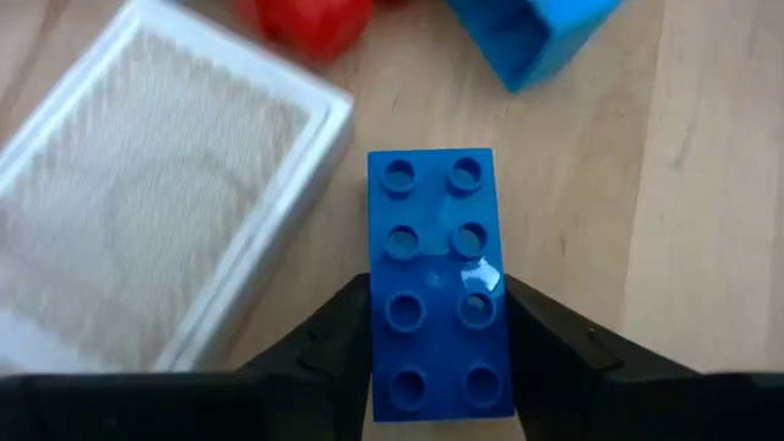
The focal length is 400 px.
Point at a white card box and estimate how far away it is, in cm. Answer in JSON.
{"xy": [159, 183], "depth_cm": 9.5}
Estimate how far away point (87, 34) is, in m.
0.12
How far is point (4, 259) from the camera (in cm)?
8.9
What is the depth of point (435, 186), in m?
0.10
